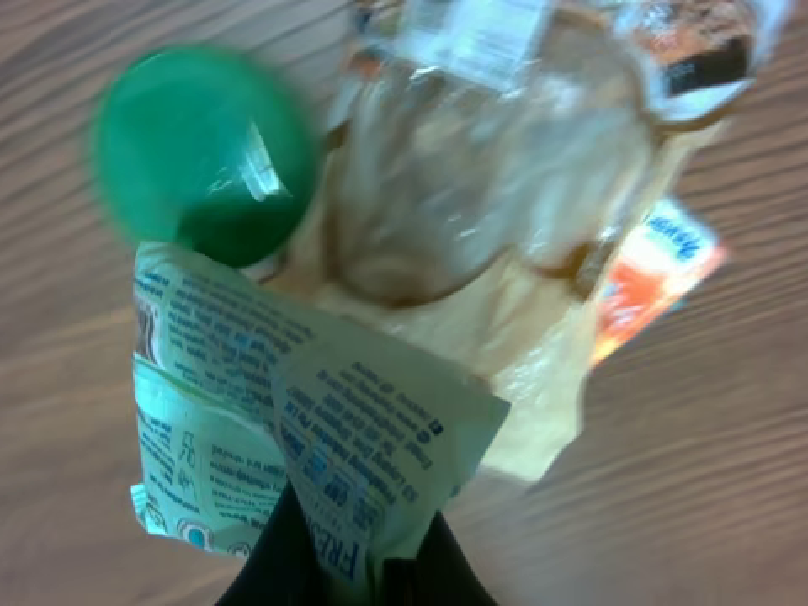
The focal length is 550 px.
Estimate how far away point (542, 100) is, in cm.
21.6
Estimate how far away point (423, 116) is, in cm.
22.1
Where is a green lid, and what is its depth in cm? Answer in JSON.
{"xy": [206, 145], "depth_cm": 15.2}
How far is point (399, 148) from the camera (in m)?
0.227
